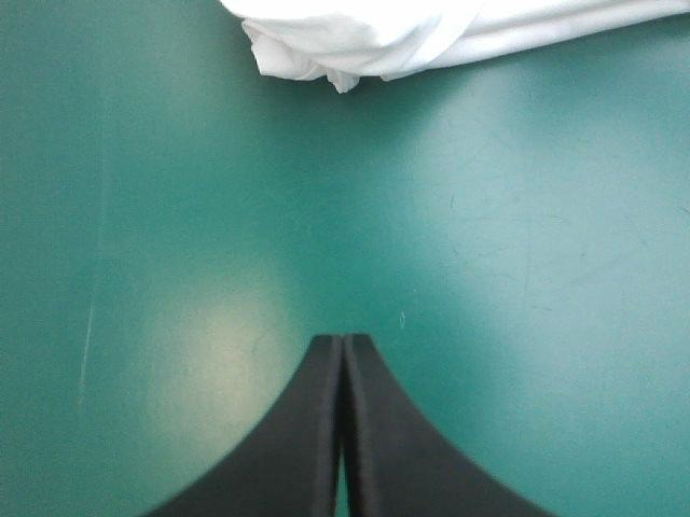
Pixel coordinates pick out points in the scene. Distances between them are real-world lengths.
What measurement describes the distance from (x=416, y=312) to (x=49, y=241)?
228 mm

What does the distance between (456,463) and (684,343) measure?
0.24m

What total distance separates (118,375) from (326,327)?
125mm

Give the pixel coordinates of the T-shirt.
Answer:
(431, 27)

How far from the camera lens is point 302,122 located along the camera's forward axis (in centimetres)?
31.1

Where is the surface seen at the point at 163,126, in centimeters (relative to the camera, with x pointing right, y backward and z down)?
(-10.9, -32.9, -6.5)

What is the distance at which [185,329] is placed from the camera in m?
0.31

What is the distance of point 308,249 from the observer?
299 millimetres

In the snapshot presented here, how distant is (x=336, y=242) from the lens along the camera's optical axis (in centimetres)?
29.7

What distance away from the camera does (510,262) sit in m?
0.28

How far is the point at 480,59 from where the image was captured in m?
0.29

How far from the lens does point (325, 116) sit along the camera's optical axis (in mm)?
307

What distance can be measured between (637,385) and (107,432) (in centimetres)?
28.1

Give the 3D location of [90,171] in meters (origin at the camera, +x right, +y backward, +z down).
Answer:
(-0.155, -0.332, -0.037)

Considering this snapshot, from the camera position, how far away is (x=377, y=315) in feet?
0.94
